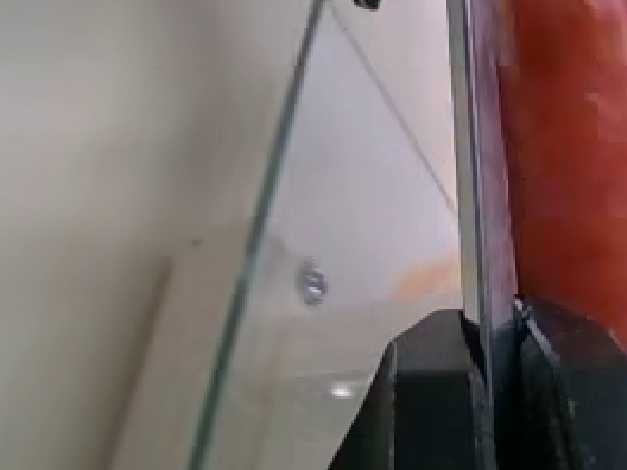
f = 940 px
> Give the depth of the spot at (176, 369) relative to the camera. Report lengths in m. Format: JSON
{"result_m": 0.21}
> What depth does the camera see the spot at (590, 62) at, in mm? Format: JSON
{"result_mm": 111}
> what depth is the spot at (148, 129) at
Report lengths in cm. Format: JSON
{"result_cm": 23}
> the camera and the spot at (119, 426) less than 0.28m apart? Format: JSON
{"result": true}
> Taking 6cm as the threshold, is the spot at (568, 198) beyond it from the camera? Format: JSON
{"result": true}
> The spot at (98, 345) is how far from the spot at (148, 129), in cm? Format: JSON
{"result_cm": 6}
